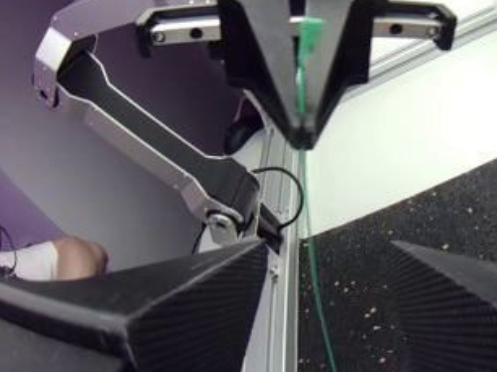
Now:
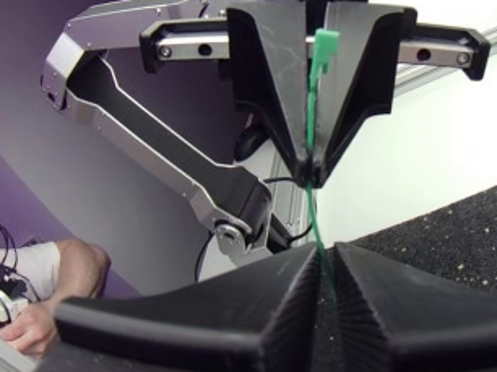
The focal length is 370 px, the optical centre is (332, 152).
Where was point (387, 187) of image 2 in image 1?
[372, 172]
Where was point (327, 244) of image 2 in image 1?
[315, 230]
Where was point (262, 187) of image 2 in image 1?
[251, 177]
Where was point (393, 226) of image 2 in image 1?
[380, 210]
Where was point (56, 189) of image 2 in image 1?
[48, 190]
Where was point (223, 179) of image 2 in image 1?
[214, 170]
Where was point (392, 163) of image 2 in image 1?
[377, 148]
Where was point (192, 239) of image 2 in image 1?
[185, 233]
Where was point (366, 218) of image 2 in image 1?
[353, 203]
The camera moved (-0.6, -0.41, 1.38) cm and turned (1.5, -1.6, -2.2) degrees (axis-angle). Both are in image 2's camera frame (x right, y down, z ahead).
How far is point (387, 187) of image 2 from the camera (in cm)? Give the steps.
Match in image 1: (372, 172)
Lens distortion: small
Corrected for the turn = (372, 172) rotated by (-1.5, 1.6, 2.2) degrees = (382, 184)
Shift in x = 382 - 387 = -5 px, too small to triangulate
Depth ≈ 54.9 cm
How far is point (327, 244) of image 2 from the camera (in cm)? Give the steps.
Match in image 1: (315, 230)
Lens distortion: small
Corrected for the turn = (315, 230) rotated by (-1.5, 1.6, 2.2) degrees = (322, 240)
Shift in x = 322 - 327 = -5 px, too small to triangulate
Depth ≈ 51.5 cm
